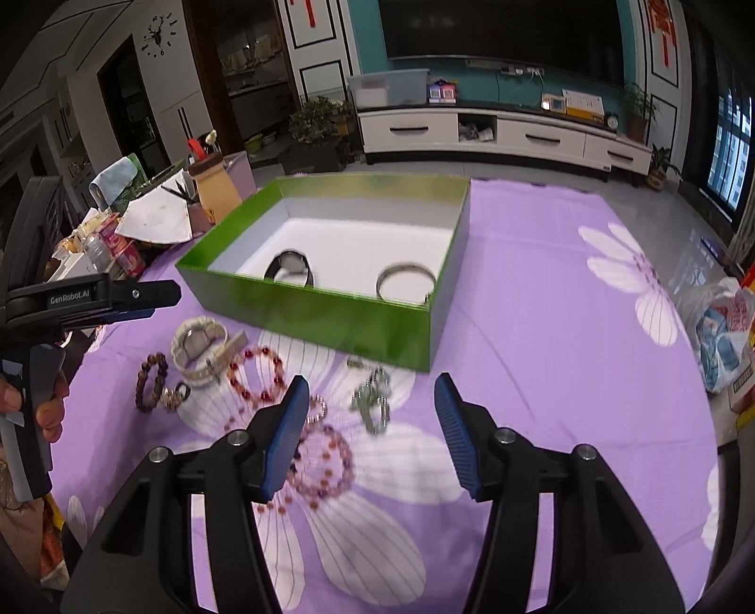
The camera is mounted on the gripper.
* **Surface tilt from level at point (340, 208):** 89°
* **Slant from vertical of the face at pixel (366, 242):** 89°
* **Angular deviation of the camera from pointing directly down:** 44°
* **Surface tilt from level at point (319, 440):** 0°
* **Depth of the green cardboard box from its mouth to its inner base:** 71 millimeters
